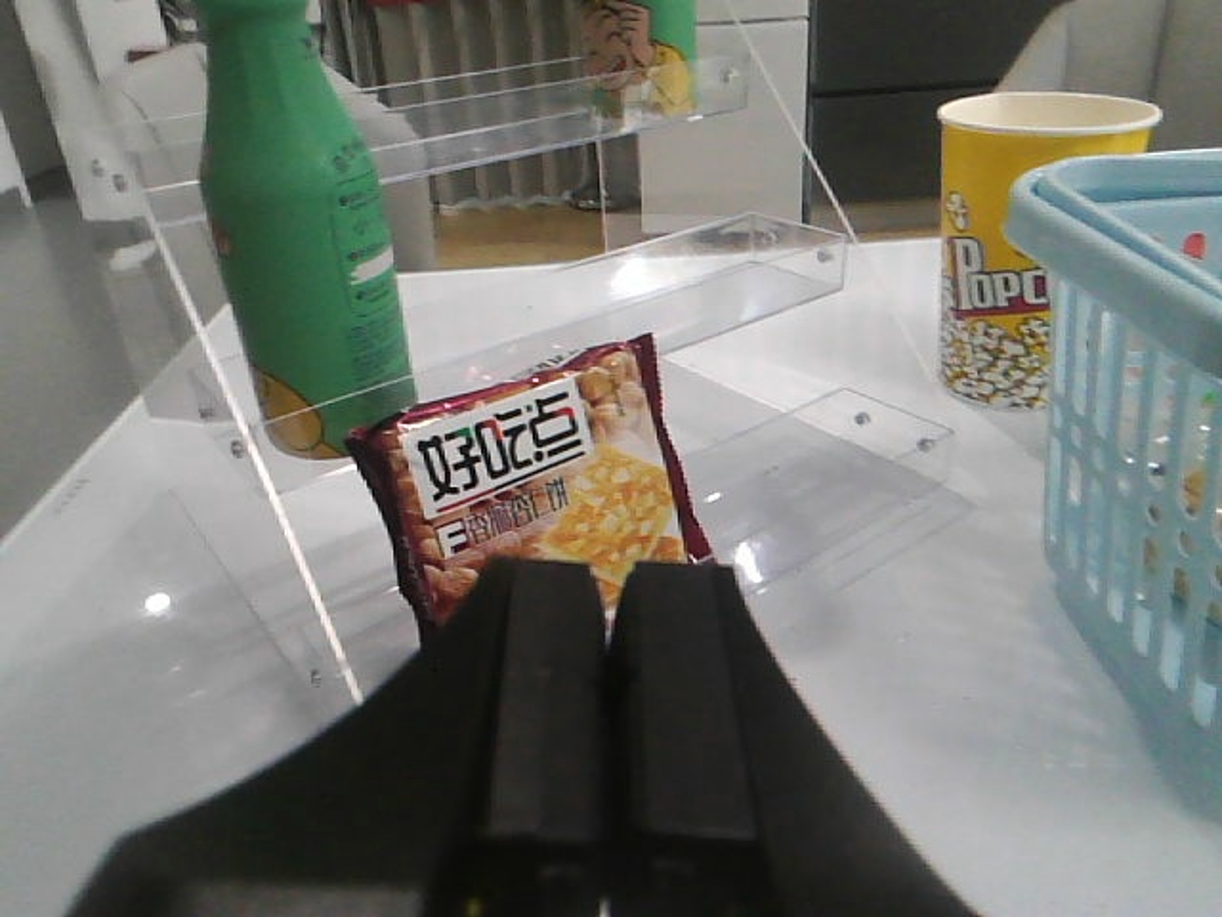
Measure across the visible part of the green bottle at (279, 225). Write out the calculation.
Physical size ≈ 6.4 cm
Opposite edges: (214, 240), (382, 203)
Apparent size = √((382 - 214)² + (240 - 203)²) = 172 px
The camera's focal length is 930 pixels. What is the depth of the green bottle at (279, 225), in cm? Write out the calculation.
Distance = focal length · physical size / apparent size = 930 · 6.4 / 172 = 34.6 cm
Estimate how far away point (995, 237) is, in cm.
55.8
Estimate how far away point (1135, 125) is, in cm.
51.2
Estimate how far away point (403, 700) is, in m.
0.08
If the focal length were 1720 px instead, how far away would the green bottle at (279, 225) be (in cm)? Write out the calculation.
Distance = focal length · physical size / apparent size = 1720 · 6.4 / 172 = 64.0 cm
